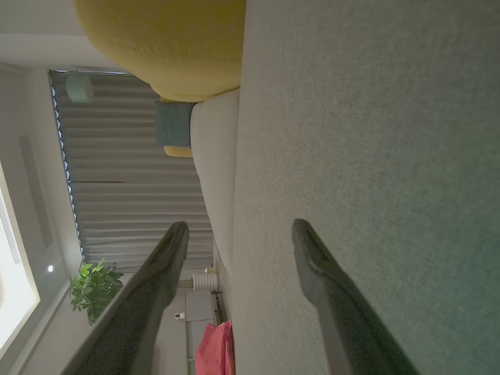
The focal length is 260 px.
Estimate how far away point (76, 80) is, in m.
2.839
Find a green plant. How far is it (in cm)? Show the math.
Location: (95, 288)
Edge pixels: (74, 310), (108, 265)
Span in the image = √((108 − 74)² + (310 − 265)²) = 56 px
Actual span ≈ 69.9 cm
Distance from the camera = focal length × actual span ÷ span in the image = 260 × 69.9 ÷ 56 = 324.5 cm
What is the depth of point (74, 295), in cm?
330.2
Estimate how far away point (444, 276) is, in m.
0.096
